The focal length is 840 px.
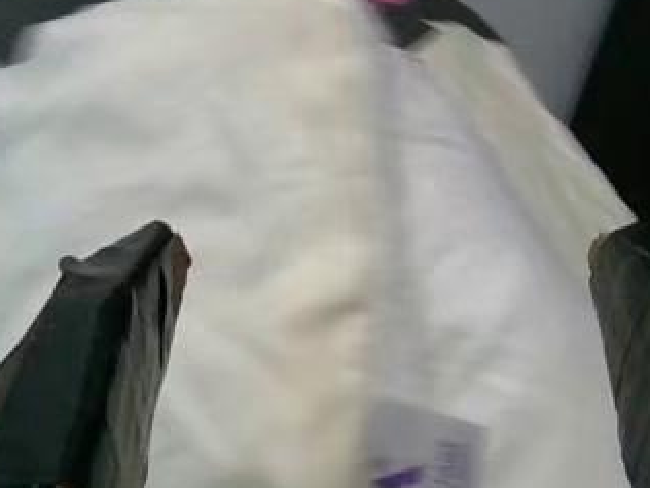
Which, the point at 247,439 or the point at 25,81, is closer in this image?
the point at 247,439

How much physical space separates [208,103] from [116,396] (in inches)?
5.95

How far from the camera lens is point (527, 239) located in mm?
248

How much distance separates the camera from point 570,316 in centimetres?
23.8

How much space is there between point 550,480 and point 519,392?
0.02 m

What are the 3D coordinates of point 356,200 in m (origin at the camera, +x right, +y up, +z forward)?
(0.008, 0.011, 0.216)

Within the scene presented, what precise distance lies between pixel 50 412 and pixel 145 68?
0.17 meters

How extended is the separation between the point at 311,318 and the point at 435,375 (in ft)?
0.12

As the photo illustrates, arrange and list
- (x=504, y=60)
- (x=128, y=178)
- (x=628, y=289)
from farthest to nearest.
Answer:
(x=504, y=60) > (x=128, y=178) > (x=628, y=289)

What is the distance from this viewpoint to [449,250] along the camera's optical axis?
0.23m

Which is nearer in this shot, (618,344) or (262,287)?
(618,344)

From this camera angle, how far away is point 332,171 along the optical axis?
21.7 centimetres

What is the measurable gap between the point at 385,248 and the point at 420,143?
4.5 centimetres

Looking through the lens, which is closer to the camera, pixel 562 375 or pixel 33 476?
pixel 33 476

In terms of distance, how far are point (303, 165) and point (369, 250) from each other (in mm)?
28

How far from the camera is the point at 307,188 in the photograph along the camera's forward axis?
0.21 metres

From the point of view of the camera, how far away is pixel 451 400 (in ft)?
0.69

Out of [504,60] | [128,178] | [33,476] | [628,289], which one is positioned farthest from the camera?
[504,60]

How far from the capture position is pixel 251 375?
192 millimetres

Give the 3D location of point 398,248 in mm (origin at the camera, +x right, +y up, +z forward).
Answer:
(19, -1, 220)

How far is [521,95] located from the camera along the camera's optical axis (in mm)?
476

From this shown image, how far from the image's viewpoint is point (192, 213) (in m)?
0.21

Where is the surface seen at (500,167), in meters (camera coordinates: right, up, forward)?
(0.058, 0.025, 0.276)
